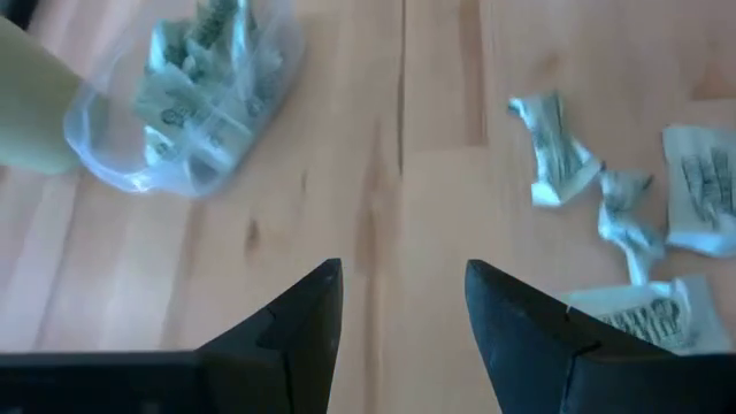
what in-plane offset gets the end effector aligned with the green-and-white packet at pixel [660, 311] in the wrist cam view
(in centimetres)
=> Lining the jaws up with the green-and-white packet at pixel [660, 311] requires a translation of 10.0 cm to the right and 2.9 cm down.
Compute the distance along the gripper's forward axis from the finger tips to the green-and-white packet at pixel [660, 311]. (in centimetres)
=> Along where the gripper points, the separation between its tips and the green-and-white packet at pixel [660, 311] is 2.3 cm.
